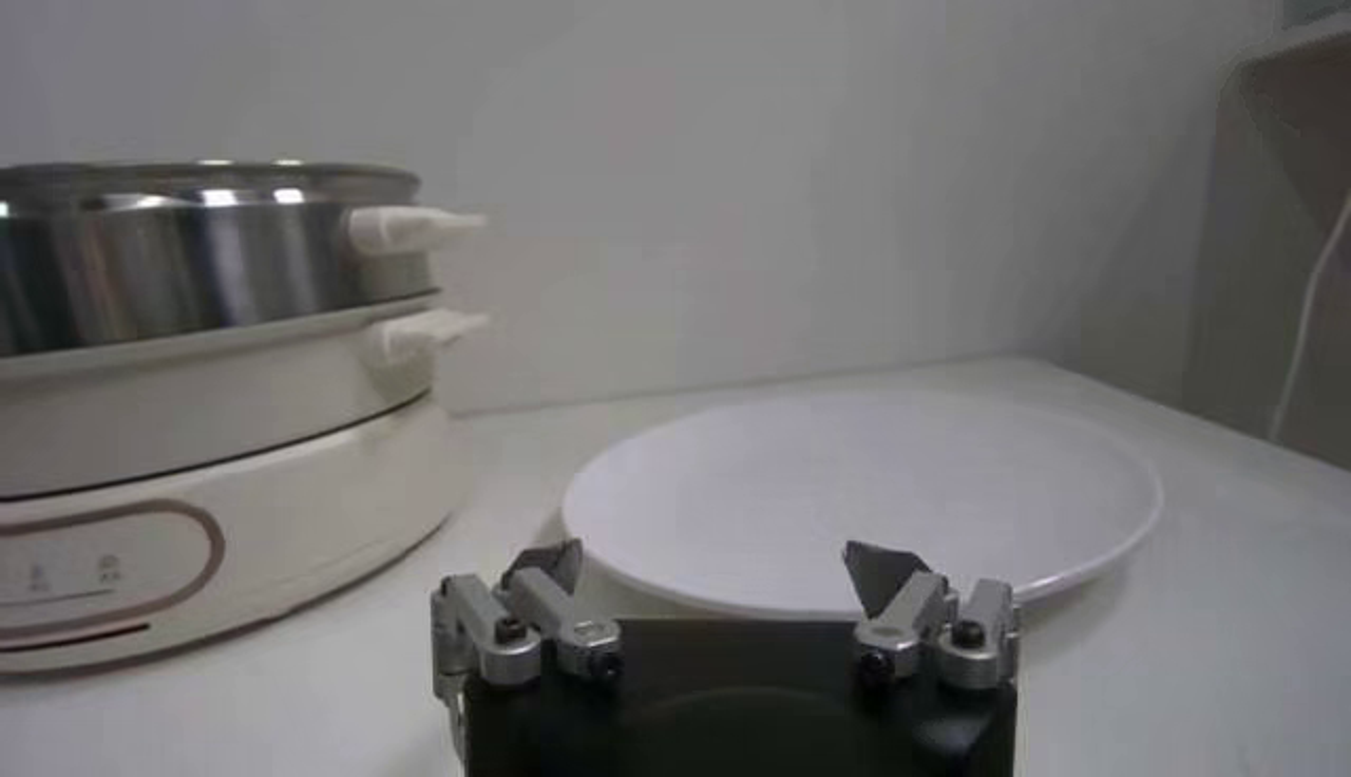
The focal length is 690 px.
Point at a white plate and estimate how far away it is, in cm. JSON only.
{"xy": [868, 490], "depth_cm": 42.6}
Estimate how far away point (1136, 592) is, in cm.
29.5
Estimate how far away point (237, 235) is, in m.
0.308
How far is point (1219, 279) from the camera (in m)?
0.727
